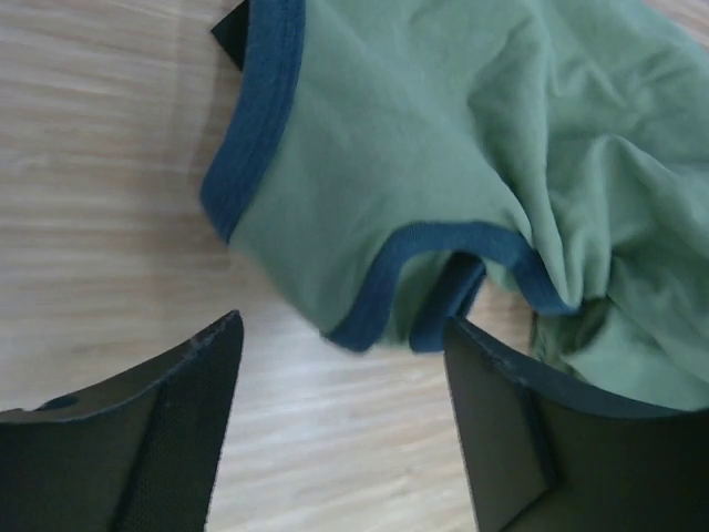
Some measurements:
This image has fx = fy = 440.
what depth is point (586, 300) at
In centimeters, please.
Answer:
Roughly 20.6 cm
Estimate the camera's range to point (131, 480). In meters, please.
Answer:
Roughly 0.071 m
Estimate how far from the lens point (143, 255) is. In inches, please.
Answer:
Roughly 5.9 in
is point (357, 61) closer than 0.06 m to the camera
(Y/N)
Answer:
N
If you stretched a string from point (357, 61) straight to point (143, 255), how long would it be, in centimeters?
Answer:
Roughly 9.7 cm
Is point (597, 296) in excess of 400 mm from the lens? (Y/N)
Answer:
N
